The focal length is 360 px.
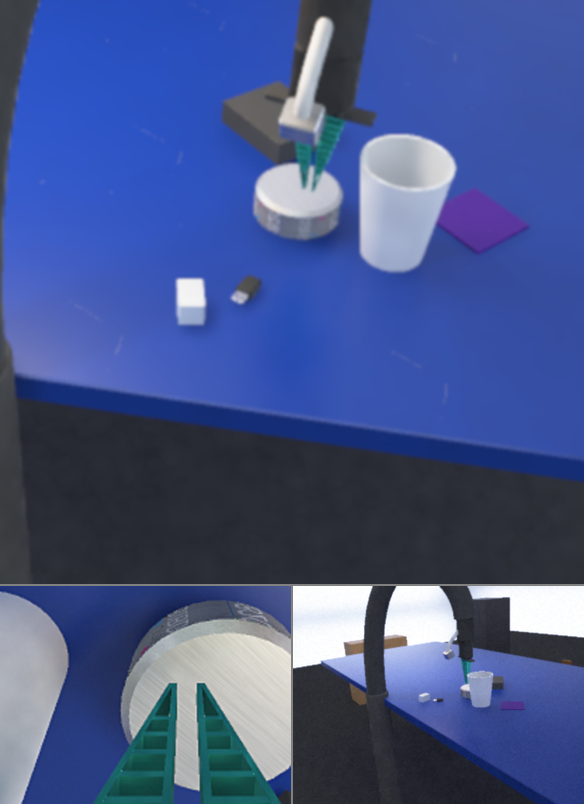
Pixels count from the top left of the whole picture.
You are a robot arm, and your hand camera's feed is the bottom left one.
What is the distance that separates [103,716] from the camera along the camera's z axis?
19.3 cm

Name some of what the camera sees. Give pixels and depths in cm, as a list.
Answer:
- can (236, 675): 13.5 cm

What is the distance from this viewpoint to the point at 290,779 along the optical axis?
0.670 feet

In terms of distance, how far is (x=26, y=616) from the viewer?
0.149m

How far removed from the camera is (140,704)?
146 millimetres
